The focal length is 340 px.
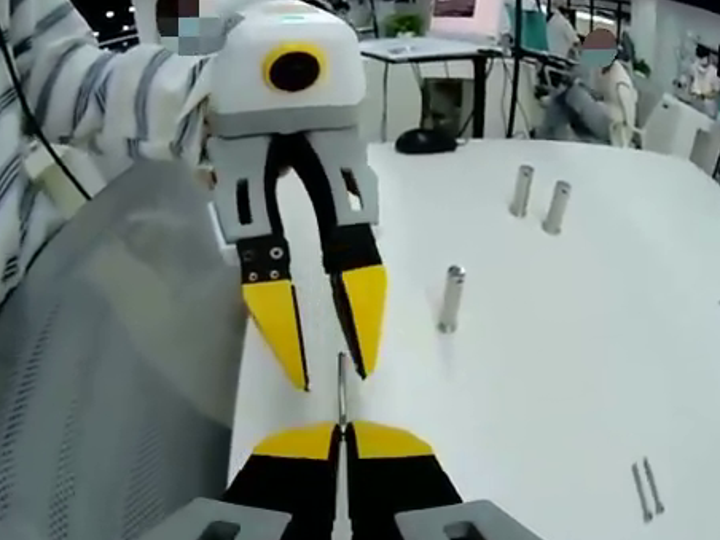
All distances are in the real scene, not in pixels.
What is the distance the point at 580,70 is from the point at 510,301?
2.790 meters

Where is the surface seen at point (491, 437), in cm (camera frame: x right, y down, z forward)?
(9.4, 11.5, 20.3)

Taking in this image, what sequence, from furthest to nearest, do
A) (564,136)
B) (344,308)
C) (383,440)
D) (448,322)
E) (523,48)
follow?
(564,136)
(523,48)
(448,322)
(344,308)
(383,440)

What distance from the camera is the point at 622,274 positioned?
12.10 inches

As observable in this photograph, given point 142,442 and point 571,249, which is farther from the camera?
point 571,249

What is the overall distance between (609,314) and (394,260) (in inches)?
9.29

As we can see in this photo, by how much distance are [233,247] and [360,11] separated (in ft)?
17.460

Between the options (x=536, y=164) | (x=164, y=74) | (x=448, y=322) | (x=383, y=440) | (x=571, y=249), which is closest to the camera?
(x=383, y=440)

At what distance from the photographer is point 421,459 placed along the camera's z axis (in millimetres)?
82

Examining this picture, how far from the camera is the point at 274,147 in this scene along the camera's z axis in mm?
166

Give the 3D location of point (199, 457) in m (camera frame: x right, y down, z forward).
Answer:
(-0.119, 0.143, 0.207)

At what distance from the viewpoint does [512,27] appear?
1353 millimetres

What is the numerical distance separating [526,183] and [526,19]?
163.5 centimetres

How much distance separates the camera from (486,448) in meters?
0.198

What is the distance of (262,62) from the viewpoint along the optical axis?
0.118m

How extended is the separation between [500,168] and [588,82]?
2.349 metres

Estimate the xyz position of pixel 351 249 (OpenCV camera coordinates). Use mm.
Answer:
(-4, -9, 149)

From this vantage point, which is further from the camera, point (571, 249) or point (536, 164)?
point (536, 164)

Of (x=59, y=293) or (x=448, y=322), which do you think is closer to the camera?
(x=59, y=293)

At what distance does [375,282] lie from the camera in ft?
0.477

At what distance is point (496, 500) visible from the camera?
168 millimetres

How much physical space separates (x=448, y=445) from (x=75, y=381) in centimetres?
26.2

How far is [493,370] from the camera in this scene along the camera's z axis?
9.60 inches
